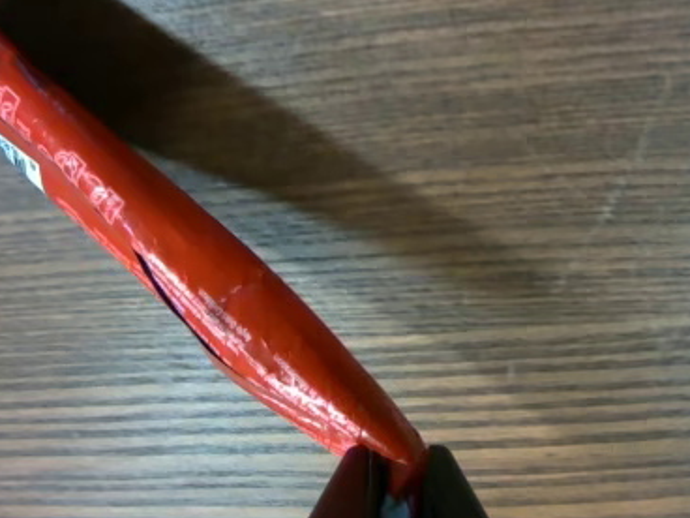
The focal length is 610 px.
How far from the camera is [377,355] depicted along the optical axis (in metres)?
0.132

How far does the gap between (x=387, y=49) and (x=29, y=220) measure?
0.288 feet

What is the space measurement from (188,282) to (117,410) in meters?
0.080

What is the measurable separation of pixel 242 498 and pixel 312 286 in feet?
0.227

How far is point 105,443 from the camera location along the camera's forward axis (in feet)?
0.542

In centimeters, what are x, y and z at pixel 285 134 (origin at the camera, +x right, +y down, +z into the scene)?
(-1.1, -2.3, 11.5)

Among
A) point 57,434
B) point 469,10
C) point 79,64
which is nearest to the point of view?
point 469,10

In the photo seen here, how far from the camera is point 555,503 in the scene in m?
0.139

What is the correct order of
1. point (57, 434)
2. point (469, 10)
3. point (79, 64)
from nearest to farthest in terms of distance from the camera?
point (469, 10)
point (79, 64)
point (57, 434)

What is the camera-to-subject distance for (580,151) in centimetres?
10.3

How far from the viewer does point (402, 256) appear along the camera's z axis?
0.120 m

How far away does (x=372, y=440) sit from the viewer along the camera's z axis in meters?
0.087

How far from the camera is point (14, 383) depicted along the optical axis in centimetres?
16.3

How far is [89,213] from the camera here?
0.104 meters

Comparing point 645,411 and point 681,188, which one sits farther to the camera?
point 645,411

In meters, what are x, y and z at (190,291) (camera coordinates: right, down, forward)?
(-0.023, 0.005, 0.094)

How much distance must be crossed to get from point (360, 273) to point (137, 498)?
0.099m

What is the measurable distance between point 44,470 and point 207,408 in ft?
0.197

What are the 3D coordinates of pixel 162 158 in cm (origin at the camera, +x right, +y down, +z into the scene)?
(-3.6, -2.0, 12.4)

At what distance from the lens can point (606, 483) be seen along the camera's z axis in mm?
133

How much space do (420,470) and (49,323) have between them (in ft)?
0.344

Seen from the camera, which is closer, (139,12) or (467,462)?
(139,12)

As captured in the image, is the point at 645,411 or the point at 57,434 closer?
the point at 645,411
